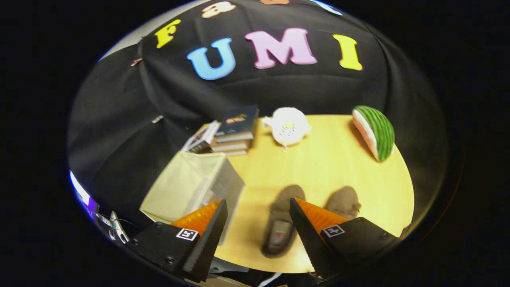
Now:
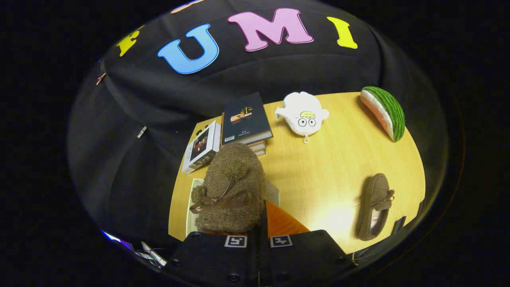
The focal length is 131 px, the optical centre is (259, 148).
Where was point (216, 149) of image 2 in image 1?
[208, 141]
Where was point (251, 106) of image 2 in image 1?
[246, 114]
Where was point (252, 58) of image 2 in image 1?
[260, 75]
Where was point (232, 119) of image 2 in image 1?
[228, 121]
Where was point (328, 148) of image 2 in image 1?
[303, 158]
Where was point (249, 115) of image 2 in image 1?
[242, 120]
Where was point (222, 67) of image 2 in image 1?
[235, 79]
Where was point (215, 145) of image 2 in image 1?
[208, 138]
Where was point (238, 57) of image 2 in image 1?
[248, 73]
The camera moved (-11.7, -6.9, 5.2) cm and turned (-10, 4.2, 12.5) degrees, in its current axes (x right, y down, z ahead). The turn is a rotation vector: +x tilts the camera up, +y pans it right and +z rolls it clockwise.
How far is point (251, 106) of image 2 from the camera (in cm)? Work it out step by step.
Match in image 1: (246, 114)
Lens distortion: too large to triangulate
Estimated depth ~ 49.1 cm
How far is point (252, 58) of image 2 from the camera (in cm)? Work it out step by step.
Match in image 1: (260, 75)
Lens distortion: too large to triangulate
Estimated depth ~ 48.7 cm
